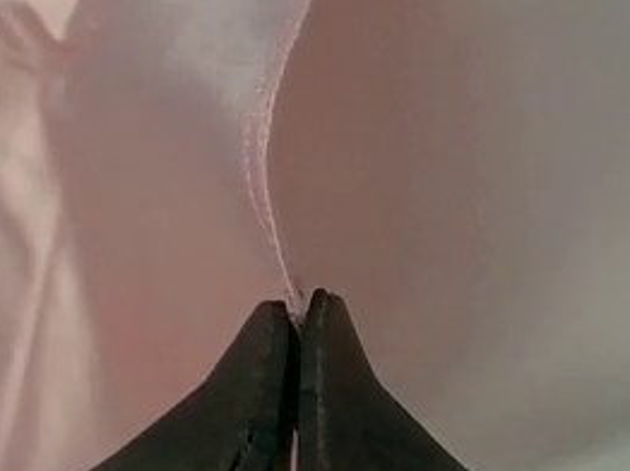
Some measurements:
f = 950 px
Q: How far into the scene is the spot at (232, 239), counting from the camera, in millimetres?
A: Around 366 millimetres
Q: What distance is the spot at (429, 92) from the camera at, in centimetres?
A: Around 35 centimetres
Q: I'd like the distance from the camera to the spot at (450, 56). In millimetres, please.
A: Around 348 millimetres
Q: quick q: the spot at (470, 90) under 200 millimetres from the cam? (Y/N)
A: N
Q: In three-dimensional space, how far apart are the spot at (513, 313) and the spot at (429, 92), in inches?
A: Around 3 inches
